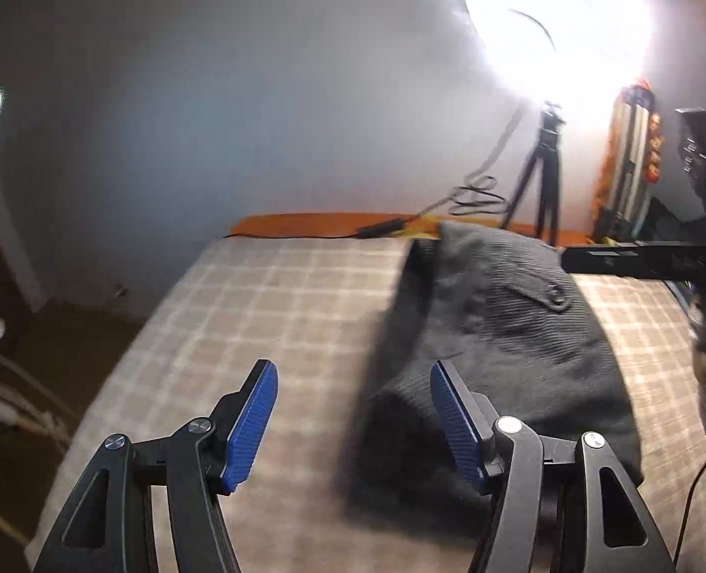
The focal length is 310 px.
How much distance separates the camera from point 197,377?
0.24 meters

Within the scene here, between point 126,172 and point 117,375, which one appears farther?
point 126,172

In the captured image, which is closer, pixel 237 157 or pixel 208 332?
pixel 208 332

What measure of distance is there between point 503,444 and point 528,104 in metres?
0.42

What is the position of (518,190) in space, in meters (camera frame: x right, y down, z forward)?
(0.232, -0.136, 0.374)

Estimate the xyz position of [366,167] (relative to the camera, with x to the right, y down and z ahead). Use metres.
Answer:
(0.020, -0.176, 0.431)

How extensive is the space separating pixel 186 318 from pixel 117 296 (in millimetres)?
686

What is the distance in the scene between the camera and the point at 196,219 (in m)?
0.53

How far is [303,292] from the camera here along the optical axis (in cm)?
33.4

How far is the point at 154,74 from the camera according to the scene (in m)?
0.36

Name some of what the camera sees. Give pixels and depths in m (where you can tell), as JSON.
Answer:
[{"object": "checked bed cover", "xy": [259, 303], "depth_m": 0.321}, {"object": "glaring lamp", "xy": [555, 17]}, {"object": "tripod", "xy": [549, 171], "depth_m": 0.330}, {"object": "pants", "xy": [500, 333]}, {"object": "orange strip", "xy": [309, 225], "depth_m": 0.467}]

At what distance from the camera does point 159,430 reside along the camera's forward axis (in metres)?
0.19

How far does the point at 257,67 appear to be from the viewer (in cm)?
35.2

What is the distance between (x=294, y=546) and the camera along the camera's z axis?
0.13 metres

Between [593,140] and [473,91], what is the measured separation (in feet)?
0.75

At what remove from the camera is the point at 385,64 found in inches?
13.14

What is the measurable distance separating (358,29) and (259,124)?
0.678 feet

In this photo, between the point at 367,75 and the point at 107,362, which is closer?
the point at 367,75
